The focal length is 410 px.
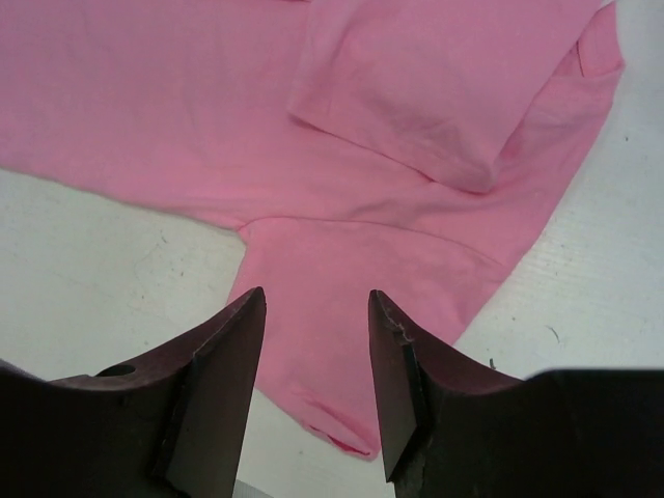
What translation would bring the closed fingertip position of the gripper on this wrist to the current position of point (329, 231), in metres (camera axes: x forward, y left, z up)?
(0.157, -0.004, 0.034)

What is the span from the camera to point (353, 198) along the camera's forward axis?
30.4 centimetres

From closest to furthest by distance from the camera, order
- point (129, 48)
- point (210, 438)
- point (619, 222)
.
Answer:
point (210, 438), point (619, 222), point (129, 48)

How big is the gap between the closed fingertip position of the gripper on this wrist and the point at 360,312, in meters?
0.152

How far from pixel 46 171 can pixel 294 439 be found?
1.065ft

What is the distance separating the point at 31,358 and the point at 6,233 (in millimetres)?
119

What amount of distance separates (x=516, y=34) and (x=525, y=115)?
5.9 cm

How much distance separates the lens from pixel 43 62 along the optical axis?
0.378 metres

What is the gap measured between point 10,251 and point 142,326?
159mm

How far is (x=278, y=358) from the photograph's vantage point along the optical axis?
1.011ft

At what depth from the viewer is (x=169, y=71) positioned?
1.131 ft

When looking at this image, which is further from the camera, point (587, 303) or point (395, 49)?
point (395, 49)

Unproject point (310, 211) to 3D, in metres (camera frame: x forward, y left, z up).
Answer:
(0.311, 0.017, 0.034)

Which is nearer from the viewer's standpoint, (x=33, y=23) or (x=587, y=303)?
(x=587, y=303)

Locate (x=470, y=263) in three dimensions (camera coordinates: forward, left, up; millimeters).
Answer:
(280, -95, -5)

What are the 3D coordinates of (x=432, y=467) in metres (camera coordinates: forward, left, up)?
(0.067, -0.017, -0.035)

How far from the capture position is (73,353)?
0.353m

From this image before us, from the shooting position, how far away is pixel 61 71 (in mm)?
372

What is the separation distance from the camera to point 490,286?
0.904 ft

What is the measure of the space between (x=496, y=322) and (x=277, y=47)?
26.8cm

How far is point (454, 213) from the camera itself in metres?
0.286

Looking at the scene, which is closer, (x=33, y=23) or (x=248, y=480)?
(x=248, y=480)

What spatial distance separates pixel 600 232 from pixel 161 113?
34.8 cm

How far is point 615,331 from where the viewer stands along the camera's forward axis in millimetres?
259

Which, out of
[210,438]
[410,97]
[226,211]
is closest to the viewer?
[210,438]

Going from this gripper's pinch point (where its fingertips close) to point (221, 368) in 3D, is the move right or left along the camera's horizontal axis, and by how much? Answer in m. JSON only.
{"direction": "left", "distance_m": 0.019}

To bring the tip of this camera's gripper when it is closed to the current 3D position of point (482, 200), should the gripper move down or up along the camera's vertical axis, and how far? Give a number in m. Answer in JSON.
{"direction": "up", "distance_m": 0.055}
